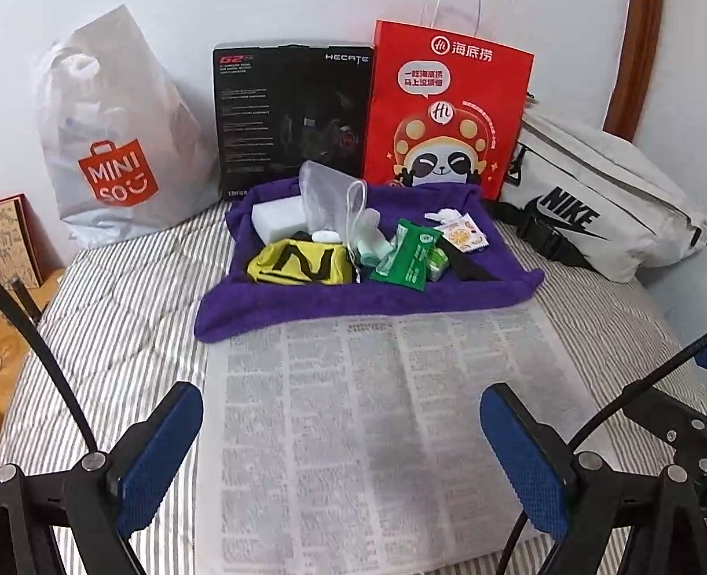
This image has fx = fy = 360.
How far into the scene is pixel x=416, y=522, counting from the camera? 22.2 cm
camera to pixel x=253, y=125 distance pls 43.5 cm
Distance of pixel x=560, y=461 from the lens? 6.8 cm
Okay, how far behind pixel x=612, y=436 does pixel x=615, y=93 sit? 25.5 cm
How far back from the lens is pixel x=161, y=168? 37.7 cm
Compute the depth of pixel x=417, y=477 in camera coordinates. 25.0 cm
